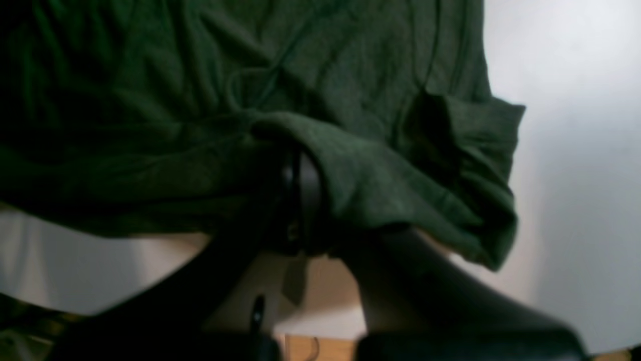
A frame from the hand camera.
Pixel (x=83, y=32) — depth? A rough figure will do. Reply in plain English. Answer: From the viewpoint of this photo, pixel (x=83, y=32) is 23 cm away.
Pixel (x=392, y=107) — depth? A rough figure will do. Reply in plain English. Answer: From the viewpoint of this photo, pixel (x=392, y=107) is 17 cm away.
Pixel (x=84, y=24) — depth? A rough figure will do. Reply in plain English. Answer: From the viewpoint of this photo, pixel (x=84, y=24) is 23 cm away.
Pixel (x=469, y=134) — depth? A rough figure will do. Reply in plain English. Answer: From the viewpoint of this photo, pixel (x=469, y=134) is 15 cm away.
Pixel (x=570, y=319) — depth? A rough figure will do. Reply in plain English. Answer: From the viewpoint of this photo, pixel (x=570, y=319) is 17 cm away.
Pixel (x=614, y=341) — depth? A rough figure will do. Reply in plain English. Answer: From the viewpoint of this photo, pixel (x=614, y=341) is 16 cm away.
